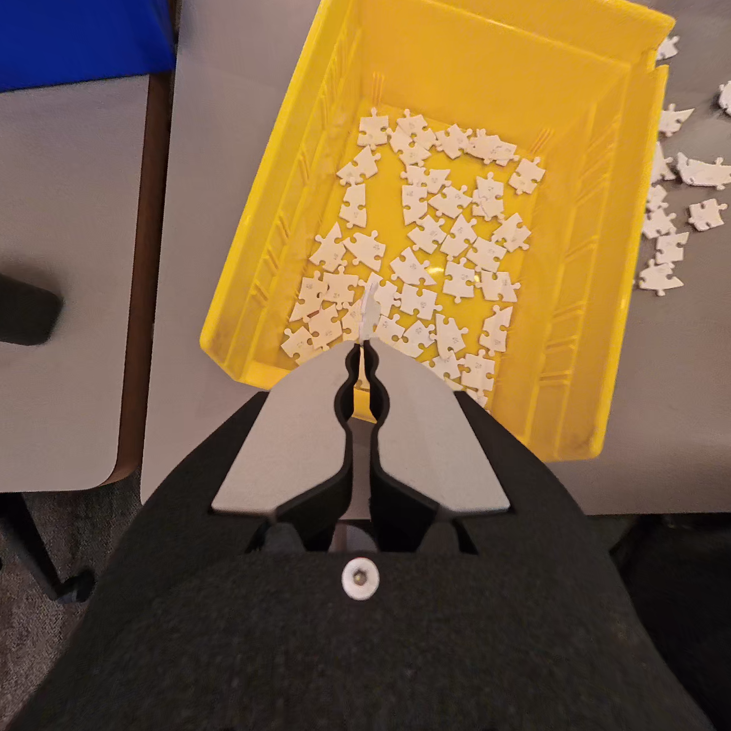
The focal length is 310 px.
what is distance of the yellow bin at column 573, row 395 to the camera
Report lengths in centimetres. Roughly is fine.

18 cm

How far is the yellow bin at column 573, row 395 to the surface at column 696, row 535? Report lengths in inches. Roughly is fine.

11 in

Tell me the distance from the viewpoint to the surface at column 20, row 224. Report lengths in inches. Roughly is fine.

11 in

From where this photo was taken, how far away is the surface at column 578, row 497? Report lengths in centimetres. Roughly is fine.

26 cm

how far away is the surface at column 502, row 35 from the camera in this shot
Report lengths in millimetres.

219 mm

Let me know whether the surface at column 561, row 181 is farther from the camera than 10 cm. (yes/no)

yes

